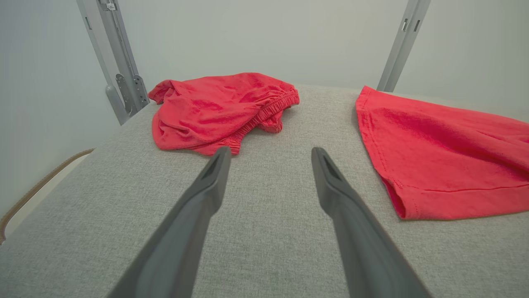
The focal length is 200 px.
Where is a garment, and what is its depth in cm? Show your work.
Position in the image: (206, 99)
Edges: (152, 121), (283, 109)
Span in the image = √((283 - 152)² + (121 - 109)²) = 132 px
Real span ≈ 19.4 cm
Distance = focal length · real span / span in the image = 200 · 19.4 / 132 = 29.4 cm
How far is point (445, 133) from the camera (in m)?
0.259
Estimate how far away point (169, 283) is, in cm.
5.6
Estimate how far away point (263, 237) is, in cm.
18.6
